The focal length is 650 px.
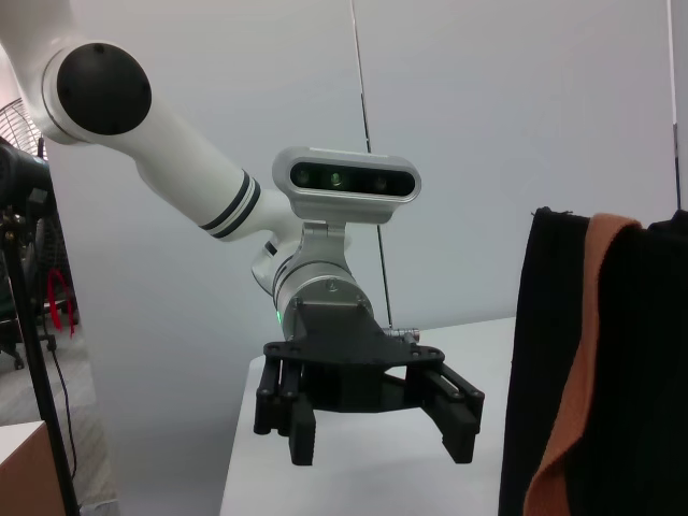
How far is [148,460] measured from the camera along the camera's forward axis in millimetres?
877

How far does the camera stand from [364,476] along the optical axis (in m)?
0.505

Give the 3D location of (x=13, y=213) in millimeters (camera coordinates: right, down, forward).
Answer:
(-781, -107, 1520)

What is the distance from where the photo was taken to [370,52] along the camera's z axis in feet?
2.600

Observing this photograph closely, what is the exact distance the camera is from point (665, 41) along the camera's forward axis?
82.9 cm

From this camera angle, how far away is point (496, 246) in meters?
0.863

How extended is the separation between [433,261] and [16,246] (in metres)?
1.132

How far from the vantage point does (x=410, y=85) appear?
80.6cm

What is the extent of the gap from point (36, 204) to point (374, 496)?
1.318 metres

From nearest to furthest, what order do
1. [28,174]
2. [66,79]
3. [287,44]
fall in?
[66,79], [287,44], [28,174]

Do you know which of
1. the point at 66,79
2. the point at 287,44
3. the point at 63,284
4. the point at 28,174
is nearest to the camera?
the point at 66,79

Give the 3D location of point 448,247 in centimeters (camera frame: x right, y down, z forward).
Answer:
(12.8, -1.6, 85.6)

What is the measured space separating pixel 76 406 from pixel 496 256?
2.348 m

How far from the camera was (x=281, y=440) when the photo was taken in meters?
0.588

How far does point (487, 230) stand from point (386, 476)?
0.438 metres

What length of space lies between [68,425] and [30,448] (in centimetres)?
125.4

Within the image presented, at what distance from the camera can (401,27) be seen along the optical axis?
79.1 centimetres

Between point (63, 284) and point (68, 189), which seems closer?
point (68, 189)

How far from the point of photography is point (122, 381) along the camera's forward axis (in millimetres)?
854

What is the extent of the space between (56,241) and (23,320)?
0.220 metres

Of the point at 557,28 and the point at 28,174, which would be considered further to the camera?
the point at 28,174

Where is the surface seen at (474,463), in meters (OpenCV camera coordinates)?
(0.095, 0.158, 0.506)
